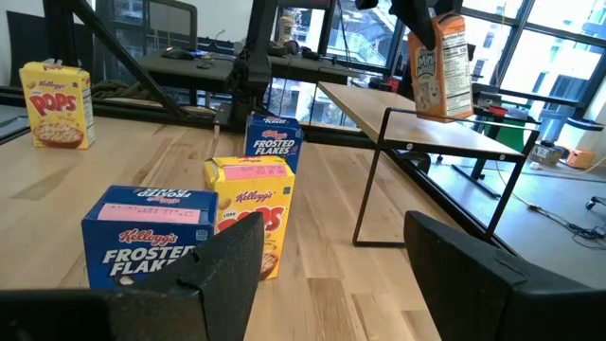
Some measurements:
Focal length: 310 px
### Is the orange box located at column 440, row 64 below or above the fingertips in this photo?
above

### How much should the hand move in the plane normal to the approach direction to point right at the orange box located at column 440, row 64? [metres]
0.156 m to the right and 0.046 m up

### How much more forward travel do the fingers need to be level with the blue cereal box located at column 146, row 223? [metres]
0.060 m

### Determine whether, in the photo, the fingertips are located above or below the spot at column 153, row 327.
above

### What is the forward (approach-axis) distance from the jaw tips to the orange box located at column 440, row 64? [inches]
12.4 in

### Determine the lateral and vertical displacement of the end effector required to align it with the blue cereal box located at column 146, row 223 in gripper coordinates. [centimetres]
10.5 cm to the left and 3.5 cm down

